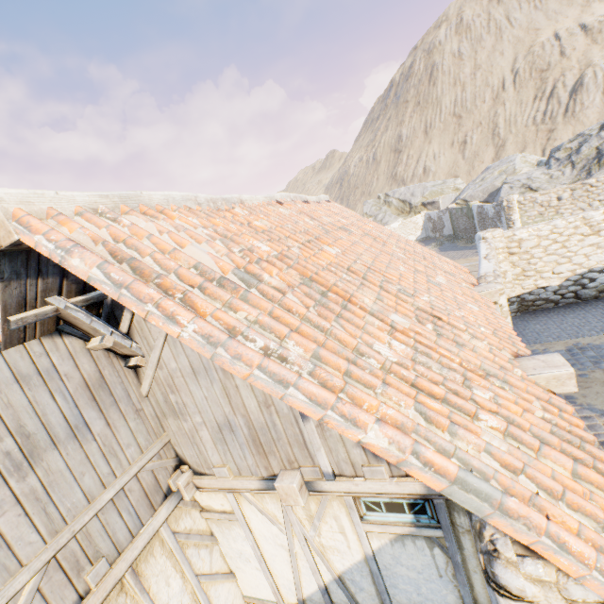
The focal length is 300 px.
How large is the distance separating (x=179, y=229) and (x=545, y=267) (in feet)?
40.2

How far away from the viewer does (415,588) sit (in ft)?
9.65

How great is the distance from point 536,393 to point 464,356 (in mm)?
695

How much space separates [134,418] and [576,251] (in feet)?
43.0

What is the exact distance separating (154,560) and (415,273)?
194 inches

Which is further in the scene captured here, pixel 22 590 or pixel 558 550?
pixel 22 590

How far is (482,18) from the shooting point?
220 feet

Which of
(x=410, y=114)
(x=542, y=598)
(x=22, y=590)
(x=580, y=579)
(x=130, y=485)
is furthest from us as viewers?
(x=410, y=114)

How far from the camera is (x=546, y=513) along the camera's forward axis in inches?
60.4

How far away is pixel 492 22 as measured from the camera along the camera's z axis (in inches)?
2542

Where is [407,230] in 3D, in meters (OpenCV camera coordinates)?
(13.06, -8.84, 37.47)

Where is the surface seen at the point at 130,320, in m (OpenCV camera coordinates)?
(-1.66, 0.18, 2.93)

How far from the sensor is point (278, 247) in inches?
126

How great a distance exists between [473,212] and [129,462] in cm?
2837

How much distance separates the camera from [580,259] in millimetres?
10016

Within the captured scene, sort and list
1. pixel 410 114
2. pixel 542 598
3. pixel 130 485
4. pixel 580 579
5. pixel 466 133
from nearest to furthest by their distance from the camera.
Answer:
pixel 580 579 < pixel 542 598 < pixel 130 485 < pixel 466 133 < pixel 410 114

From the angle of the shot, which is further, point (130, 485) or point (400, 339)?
point (130, 485)

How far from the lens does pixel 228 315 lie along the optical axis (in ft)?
5.90

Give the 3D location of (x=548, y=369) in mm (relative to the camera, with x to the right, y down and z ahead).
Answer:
(2477, 677, 3031)

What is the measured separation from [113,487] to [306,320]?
2.37 m

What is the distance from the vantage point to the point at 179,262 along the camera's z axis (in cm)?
218

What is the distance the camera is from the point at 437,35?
247 feet

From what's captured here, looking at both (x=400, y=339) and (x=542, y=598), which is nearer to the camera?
(x=542, y=598)
